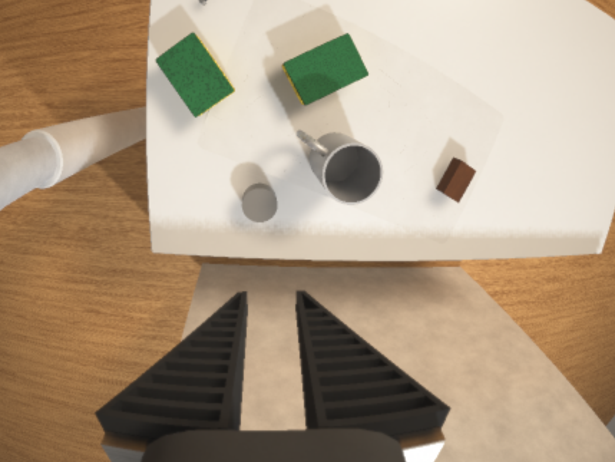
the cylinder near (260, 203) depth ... 456 mm
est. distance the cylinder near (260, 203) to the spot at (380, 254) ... 214 mm
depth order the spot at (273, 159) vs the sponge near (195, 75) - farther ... The spot at (273, 159)
